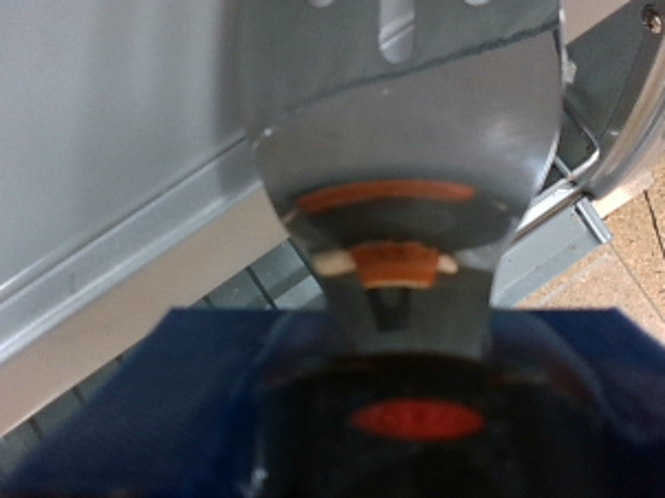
Query: If I'm looking through this camera, how far away is pixel (133, 212)?
Result: 128 millimeters.
Query: What's the camera depth reading for pixel (12, 12)?
Result: 131 millimeters.
Query: What's the distance to pixel (38, 298) from the camera position?
Result: 127 millimeters.
Query: dist pixel (36, 206) to pixel (133, 212)?
Result: 17 millimeters.
Query: Of pixel (56, 168) and pixel (338, 172), which is a longer way from the camera?
Result: Pixel (56, 168).
Query: Which of these two is further from the camera: pixel (36, 206), pixel (600, 69)?
Result: Pixel (600, 69).
Query: I'd like to know the distance between pixel (38, 298) and pixel (12, 12).
Result: 56 millimeters.
Query: Give an estimate of the distance between pixel (56, 168) and pixel (600, 69).
Result: 169 millimeters.
